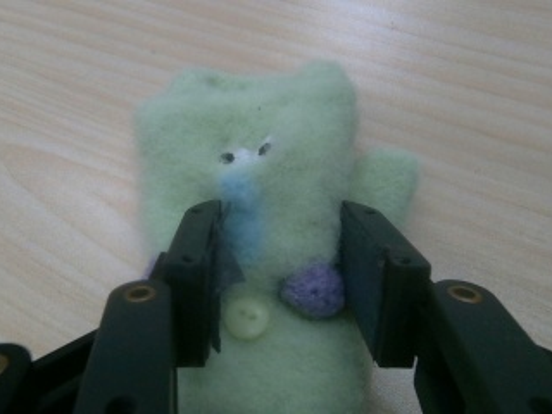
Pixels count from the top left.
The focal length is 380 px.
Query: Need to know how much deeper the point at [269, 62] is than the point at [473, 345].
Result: Approximately 8.9 cm
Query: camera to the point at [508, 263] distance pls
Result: Approximately 11.5 cm
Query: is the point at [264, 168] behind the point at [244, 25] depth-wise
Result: No
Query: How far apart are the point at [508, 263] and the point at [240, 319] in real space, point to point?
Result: Approximately 8.3 cm
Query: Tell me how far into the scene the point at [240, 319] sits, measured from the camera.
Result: Approximately 8.2 cm
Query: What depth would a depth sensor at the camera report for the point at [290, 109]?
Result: Approximately 10.1 cm
